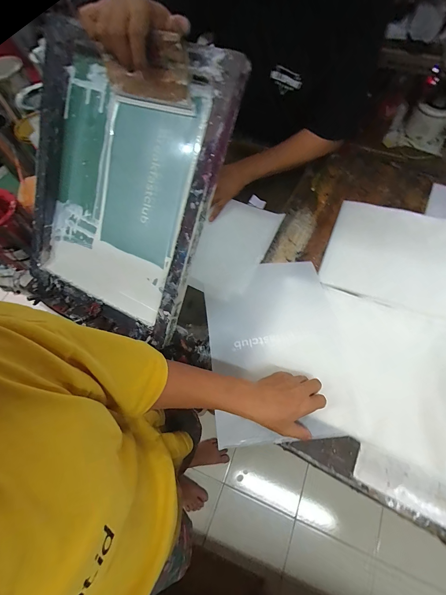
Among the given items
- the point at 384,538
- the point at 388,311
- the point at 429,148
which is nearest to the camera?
the point at 388,311

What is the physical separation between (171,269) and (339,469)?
0.43 m

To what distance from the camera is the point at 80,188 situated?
539mm

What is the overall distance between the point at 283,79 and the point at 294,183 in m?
0.23

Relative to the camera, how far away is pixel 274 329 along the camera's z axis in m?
0.53

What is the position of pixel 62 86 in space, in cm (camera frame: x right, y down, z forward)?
(-32.7, -43.1, 55.2)

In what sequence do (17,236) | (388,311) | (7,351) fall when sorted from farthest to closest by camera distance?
(17,236) → (388,311) → (7,351)

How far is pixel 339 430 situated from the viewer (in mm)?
445

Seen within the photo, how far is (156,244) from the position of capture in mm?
508

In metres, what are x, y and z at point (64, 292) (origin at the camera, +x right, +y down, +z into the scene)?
(-0.337, -0.011, 0.574)

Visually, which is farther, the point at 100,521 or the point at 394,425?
the point at 394,425

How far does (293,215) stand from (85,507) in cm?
65.8

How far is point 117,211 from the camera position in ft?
1.71

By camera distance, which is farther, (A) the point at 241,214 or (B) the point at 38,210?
(A) the point at 241,214

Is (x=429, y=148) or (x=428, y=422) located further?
(x=429, y=148)

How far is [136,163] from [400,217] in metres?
0.60

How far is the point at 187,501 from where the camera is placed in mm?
1067

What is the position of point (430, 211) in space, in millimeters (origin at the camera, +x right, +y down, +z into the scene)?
(508, -210, 662)

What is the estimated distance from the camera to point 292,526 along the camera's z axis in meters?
1.09

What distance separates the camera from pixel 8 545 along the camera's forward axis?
150 millimetres

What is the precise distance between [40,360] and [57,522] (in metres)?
0.11

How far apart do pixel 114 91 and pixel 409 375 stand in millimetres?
692

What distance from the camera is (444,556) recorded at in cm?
93.7
